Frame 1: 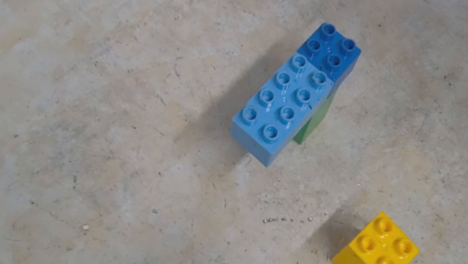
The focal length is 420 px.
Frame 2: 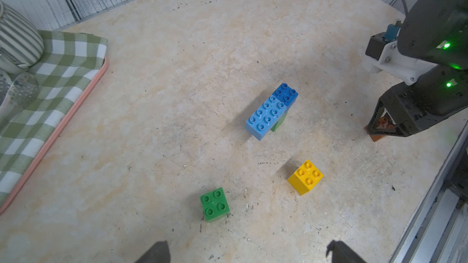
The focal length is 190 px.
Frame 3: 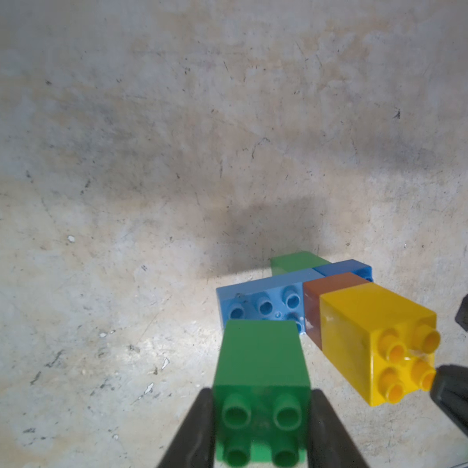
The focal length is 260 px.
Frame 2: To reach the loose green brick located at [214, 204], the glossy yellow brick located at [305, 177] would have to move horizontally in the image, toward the left.
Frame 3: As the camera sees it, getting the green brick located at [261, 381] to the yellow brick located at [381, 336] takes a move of 0.044 meters to the right, 0.007 meters up and 0.017 meters forward.
